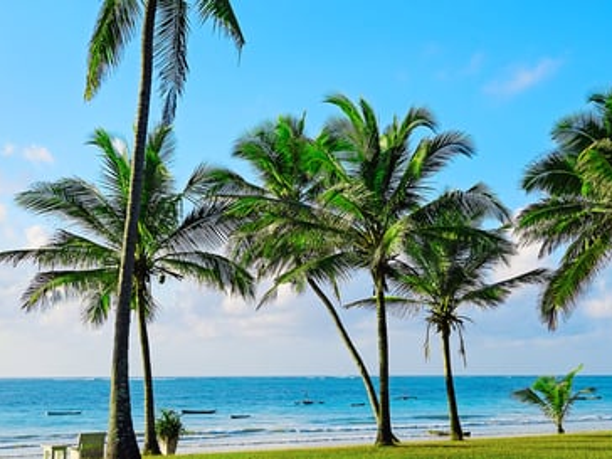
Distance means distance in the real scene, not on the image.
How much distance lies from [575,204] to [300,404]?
2317 inches

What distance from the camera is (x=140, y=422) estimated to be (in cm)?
4609

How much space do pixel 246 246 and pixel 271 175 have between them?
176 cm

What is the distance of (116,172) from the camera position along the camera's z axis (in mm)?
18361

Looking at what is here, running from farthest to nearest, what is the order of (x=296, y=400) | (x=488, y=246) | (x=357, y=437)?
(x=296, y=400) > (x=357, y=437) > (x=488, y=246)

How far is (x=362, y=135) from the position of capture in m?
17.8

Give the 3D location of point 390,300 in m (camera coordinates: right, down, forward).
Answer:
(2.18, 1.82, 21.48)

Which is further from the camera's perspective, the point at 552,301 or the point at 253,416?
the point at 253,416

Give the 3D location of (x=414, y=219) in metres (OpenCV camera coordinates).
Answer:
(2.27, -0.21, 17.42)

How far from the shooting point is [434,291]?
20.7 m

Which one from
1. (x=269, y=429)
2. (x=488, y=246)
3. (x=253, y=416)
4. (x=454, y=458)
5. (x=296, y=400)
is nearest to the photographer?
(x=454, y=458)

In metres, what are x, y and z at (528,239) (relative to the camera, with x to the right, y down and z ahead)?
(5.18, 0.24, 19.09)

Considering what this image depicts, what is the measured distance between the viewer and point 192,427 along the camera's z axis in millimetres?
46633

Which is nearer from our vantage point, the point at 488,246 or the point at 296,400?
the point at 488,246

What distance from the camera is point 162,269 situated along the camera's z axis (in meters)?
18.4

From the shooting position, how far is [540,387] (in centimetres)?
2434

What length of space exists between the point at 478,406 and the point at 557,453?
2137 inches

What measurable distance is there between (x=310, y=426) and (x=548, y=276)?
28.2m

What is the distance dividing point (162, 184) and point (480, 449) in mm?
8703

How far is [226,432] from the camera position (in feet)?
126

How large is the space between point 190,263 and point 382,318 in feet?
14.4

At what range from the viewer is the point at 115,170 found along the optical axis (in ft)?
60.3
